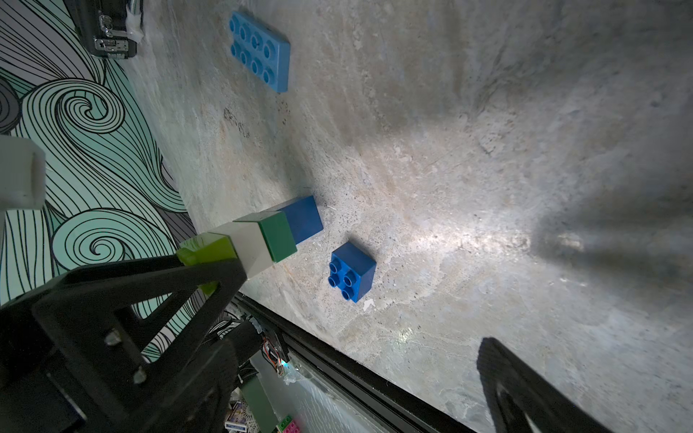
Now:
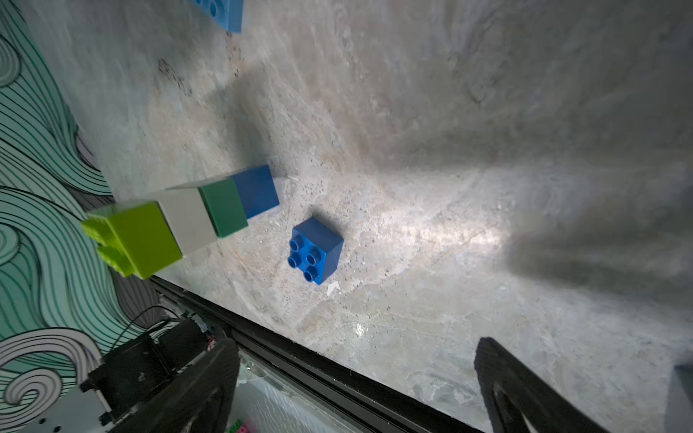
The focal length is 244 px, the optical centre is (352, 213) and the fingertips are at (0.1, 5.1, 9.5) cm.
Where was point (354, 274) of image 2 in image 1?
[387, 294]
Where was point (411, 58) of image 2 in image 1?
[428, 115]
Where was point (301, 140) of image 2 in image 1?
[337, 177]
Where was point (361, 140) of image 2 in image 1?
[388, 179]
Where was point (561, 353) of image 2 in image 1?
[588, 386]
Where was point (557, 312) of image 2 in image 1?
[580, 346]
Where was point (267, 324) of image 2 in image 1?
[312, 331]
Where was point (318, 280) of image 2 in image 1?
[354, 299]
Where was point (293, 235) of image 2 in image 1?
[332, 258]
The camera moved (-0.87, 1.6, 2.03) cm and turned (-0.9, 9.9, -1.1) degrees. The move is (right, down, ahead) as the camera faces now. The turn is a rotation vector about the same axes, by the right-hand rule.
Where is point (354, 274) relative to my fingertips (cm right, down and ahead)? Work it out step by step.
Match in image 1: (387, 294)
Lens distortion: small, but non-square pixels can throw off triangulation
Depth: about 17.9 cm
Right of the camera: about 0.2 cm
Down from the camera: about 4.2 cm
From the fingertips = (right, down, depth) - fingertips = (0.2, 4.2, 17.9) - (0.1, 5.1, 9.5) = (0.1, -0.9, 8.4) cm
Is that point where the fingertips would close? no
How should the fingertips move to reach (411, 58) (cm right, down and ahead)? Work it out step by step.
Match in image 1: (428, 115)
Lens distortion: small
Corrected for the turn = (428, 115) rotated by (0.9, -9.9, 1.1) degrees = (386, 115)
Shift in y = 115 - 58 = 57 px
Pixels from centre = 115 - 213 = -98 px
Depth = (focal length * move down - pixels from centre * move ahead) / shift = (244 * 1.6 - (-98) * 2.03) / 57 = (390.4 - (-198.94)) / 57 = 589.34 / 57 = 10.3 cm
Right of the camera: about 2.5 cm
Down from the camera: about -6.1 cm
From the fingertips = (right, down, depth) - fingertips = (2.5, -6.1, 10.3) - (0.1, 5.1, 9.5) = (2.4, -11.2, 0.8) cm
Is that point where the fingertips would close? no
